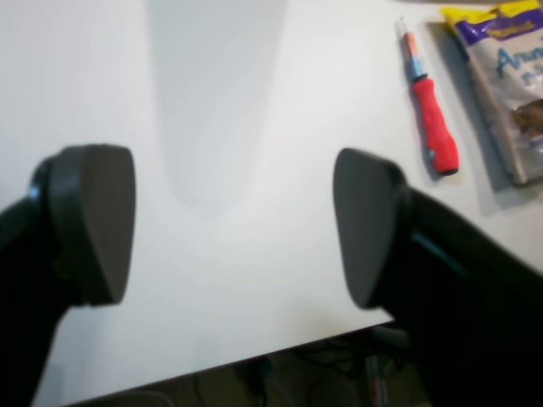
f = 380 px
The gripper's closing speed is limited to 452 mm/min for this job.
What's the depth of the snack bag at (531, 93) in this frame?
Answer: 32.7cm
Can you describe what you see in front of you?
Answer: I see a mostly empty white tabletop, with my two dark gripper fingers reaching in from the left and right. Near the upper right there is a red-handled tool next to a purple, yellow and white bag. Below the table's edge, some cables are visible in a darker area.
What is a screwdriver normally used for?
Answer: It is normally used for turning screws to tighten or loosen them.
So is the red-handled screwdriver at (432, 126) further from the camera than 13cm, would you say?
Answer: yes
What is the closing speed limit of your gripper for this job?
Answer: 452 mm/min.
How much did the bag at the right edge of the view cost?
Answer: I can't tell its price from the photo.
